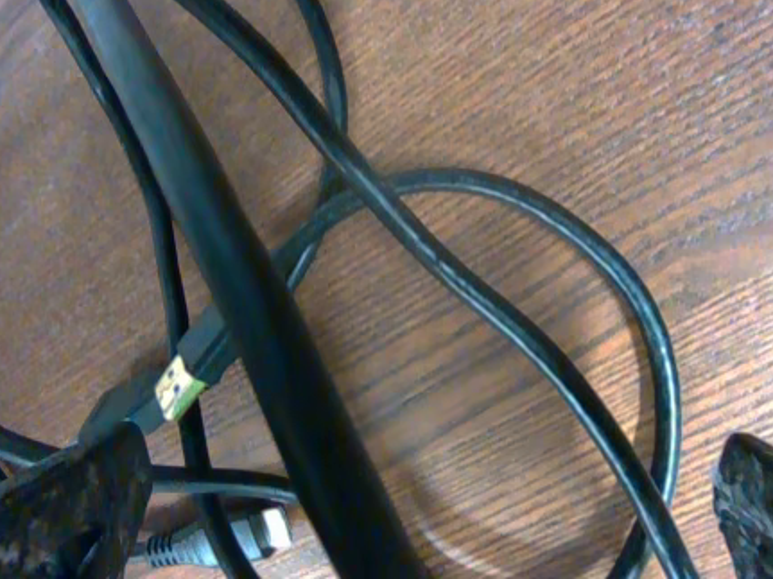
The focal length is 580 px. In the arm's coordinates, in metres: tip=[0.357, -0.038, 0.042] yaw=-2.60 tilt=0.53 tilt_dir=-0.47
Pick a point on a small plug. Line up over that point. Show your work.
Small plug: at (182, 549)
Going straight down, the gripper lands at: (500, 396)
Offset right in the image ≈ -0.092 m
Offset up in the image ≈ -0.051 m
Image right, in the arm's axes = (cos(yaw), sin(yaw)) = (cos(-2.60), sin(-2.60)) = (-0.857, -0.516)
Image up, in the arm's axes = (-sin(yaw), cos(yaw)) = (0.516, -0.857)
Move = offset right × image right + offset up × image up = -0.092 × (-0.857, -0.516) + (-0.051) × (0.516, -0.857) = (0.053, 0.091) m
Target = tip + move = (0.357, -0.038) + (0.053, 0.091) = (0.410, 0.053) m
Distance to move = √(0.053² + 0.091²) = 0.105 m
Lined up before moving (within 0.02 m)? 0.105 ≥ 0.02, so no
